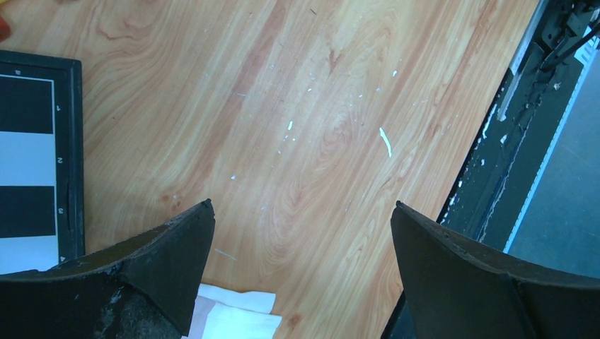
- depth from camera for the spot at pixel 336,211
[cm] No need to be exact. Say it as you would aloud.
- thirty-one centimetres
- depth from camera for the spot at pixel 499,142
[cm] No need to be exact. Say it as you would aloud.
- thirty-eight centimetres
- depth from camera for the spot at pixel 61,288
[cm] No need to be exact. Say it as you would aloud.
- five centimetres
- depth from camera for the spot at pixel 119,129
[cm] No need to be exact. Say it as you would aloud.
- twenty-four centimetres
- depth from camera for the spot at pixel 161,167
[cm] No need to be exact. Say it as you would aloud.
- twenty-five centimetres
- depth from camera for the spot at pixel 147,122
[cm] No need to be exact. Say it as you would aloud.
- twenty-four centimetres
